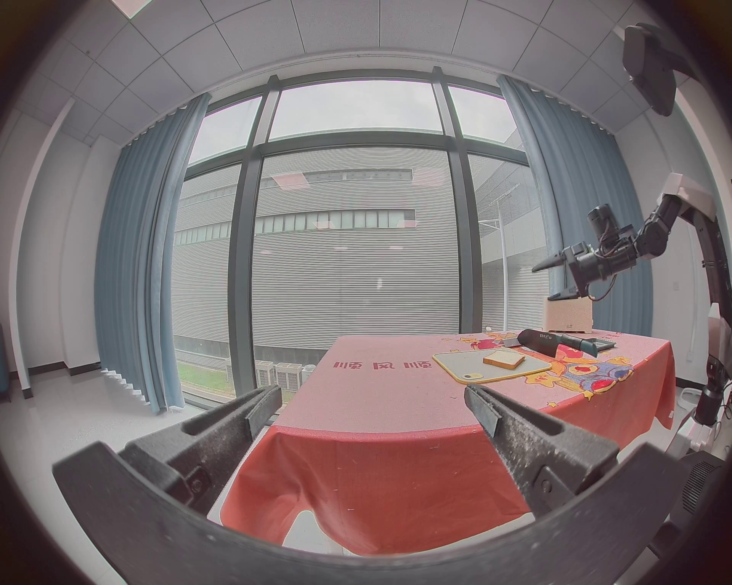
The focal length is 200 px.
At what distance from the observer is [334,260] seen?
121.6 centimetres

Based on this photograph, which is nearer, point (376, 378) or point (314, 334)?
point (376, 378)

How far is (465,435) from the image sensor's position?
0.656 feet

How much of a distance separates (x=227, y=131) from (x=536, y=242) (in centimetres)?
256.4

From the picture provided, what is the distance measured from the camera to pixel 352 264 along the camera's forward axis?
121.4 cm

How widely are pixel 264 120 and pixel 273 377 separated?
1.898m

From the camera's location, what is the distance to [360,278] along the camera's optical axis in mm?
1212

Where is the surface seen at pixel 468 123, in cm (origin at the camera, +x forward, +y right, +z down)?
(117.3, 79.8, -132.2)

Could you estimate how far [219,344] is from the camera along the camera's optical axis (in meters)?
1.188

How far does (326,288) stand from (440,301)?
0.707 m

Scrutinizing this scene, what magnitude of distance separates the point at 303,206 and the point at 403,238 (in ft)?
2.245

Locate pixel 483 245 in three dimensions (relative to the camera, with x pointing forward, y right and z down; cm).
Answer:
(116.3, 75.6, -30.1)

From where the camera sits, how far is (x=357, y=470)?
194 millimetres

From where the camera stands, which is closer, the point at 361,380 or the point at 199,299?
the point at 361,380

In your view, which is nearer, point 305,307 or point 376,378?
point 376,378

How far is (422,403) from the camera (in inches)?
11.06

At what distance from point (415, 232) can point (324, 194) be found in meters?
0.637

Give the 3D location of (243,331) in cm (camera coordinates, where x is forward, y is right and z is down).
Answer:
(112.7, -77.4, 25.1)

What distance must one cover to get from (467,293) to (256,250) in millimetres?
1373

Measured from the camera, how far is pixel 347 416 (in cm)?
25.2

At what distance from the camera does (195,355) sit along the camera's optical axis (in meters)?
1.202
